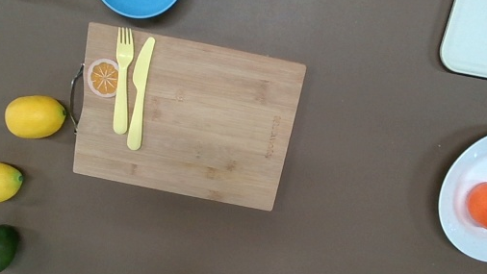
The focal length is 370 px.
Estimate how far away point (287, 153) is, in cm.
59.6
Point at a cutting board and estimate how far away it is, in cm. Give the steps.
Pixel: (221, 104)
Endpoints: (83, 97), (289, 138)
Apparent size = sqrt((289 - 83)^2 + (138 - 97)^2) = 210 px
True size: about 32.3 cm
Distance from the camera = focal length * true size / apparent size = 370 * 32.3 / 210 = 56.9 cm
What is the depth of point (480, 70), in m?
0.560
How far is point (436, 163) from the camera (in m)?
0.596
